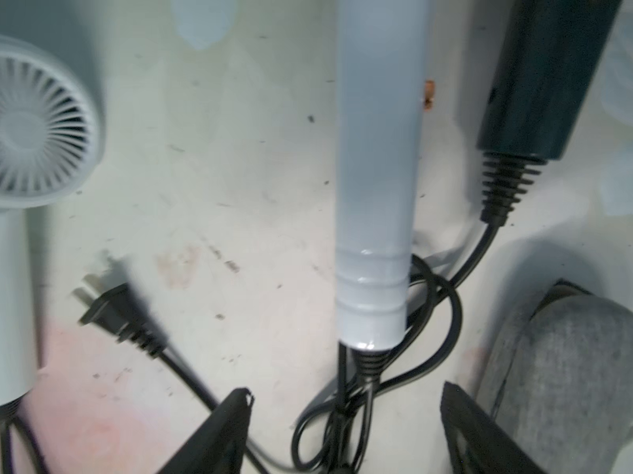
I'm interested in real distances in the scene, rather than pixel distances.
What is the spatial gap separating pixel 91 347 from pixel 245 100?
187 millimetres

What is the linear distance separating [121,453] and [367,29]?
0.295 m

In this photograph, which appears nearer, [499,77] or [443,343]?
[499,77]

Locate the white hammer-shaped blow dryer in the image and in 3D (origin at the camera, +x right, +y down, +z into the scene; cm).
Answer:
[375, 185], at (2.3, -1.8, 10.2)

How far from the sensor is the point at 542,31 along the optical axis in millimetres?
88

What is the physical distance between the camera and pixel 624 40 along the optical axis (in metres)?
0.107

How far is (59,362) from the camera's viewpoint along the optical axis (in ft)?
0.662

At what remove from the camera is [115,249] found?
175 mm

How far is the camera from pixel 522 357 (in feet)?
0.359

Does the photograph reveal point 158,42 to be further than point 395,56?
Yes

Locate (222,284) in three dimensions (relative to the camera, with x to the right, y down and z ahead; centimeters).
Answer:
(-5.6, 2.7, 16.5)

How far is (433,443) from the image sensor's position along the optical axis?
15.5cm

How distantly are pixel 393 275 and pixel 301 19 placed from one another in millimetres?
122

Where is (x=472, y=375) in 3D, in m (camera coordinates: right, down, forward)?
(0.089, 0.073, 0.143)

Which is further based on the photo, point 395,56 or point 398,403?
point 398,403

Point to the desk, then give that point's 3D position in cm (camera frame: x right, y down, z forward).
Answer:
[243, 185], at (-3.9, -2.6, 15.2)

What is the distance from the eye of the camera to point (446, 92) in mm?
124

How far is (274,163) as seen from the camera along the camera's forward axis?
0.480 ft

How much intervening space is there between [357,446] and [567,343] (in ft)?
0.425
